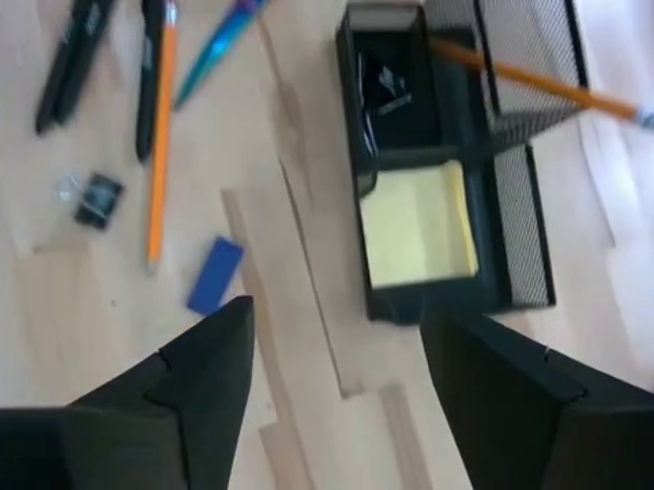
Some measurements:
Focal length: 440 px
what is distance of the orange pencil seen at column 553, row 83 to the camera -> Its depth is about 24.0 cm.
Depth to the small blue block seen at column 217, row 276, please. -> I'd say 27.8 cm.
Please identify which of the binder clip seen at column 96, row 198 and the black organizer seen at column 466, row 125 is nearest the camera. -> The binder clip is closer to the camera.
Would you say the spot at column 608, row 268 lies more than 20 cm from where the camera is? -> yes
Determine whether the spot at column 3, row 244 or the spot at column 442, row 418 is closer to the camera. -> Should be the spot at column 3, row 244.
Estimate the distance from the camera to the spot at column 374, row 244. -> 30.3 cm.
